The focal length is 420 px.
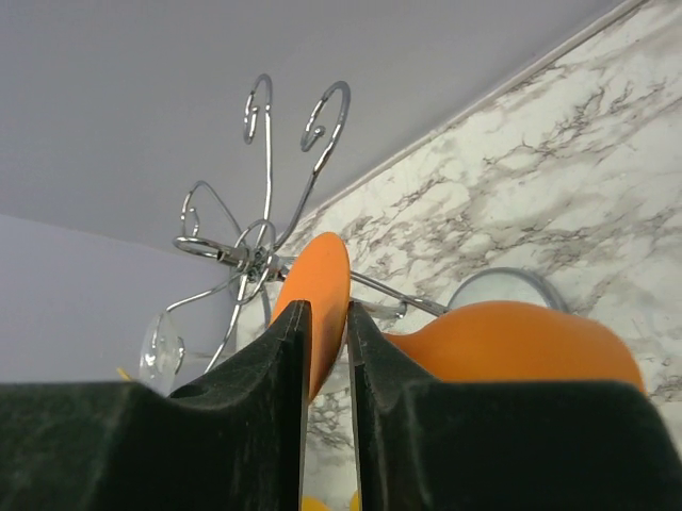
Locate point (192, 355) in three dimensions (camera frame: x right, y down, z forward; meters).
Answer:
(-0.314, 0.200, 0.861)

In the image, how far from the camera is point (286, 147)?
662 mm

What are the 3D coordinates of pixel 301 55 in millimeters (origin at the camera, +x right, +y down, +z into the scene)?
(-53, -249, 511)

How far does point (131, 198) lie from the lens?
0.759m

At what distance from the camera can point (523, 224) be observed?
1.583 ft

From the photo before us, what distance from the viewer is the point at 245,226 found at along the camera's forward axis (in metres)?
0.879

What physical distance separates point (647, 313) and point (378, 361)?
384 millimetres

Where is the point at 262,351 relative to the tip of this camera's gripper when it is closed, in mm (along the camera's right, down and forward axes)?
(-13, 2, -52)

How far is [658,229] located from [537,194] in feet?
0.419

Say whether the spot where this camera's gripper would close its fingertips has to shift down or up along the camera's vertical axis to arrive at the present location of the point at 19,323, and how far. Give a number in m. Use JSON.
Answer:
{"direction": "down", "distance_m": 0.094}

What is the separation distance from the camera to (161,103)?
1.845 ft

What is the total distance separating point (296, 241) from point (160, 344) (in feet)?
1.808

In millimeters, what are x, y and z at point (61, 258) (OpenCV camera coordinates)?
(-552, -1, 806)

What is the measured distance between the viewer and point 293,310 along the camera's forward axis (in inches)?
5.47

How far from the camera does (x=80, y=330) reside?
30.82 inches

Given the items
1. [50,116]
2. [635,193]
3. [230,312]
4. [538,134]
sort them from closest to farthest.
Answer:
[635,193], [538,134], [50,116], [230,312]

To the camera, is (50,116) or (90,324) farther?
(90,324)

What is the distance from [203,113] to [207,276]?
50.7 centimetres

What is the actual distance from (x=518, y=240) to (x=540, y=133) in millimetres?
133

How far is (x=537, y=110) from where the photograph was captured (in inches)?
19.96

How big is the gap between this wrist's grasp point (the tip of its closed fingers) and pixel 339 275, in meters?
0.021

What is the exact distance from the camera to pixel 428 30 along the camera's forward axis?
489mm

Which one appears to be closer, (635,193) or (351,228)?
(635,193)

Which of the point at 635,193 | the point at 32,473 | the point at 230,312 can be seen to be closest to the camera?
the point at 32,473

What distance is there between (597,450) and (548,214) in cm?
48.5

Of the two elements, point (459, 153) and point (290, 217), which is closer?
point (459, 153)

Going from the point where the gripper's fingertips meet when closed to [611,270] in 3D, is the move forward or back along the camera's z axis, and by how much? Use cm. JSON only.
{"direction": "forward", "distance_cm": 25.1}
